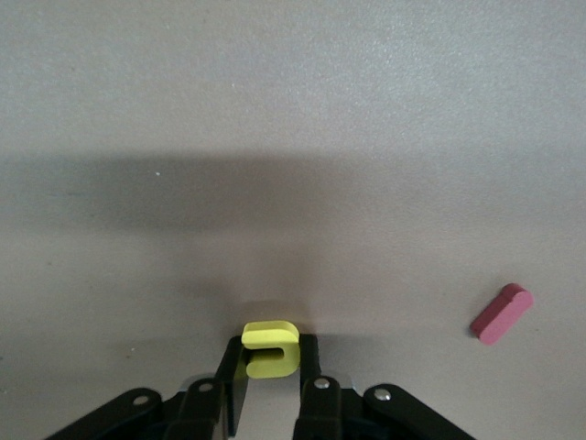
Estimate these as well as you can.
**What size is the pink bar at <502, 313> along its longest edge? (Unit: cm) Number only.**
2.8

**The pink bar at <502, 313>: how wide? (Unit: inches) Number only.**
0.5

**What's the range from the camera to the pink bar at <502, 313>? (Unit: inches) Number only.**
5.8

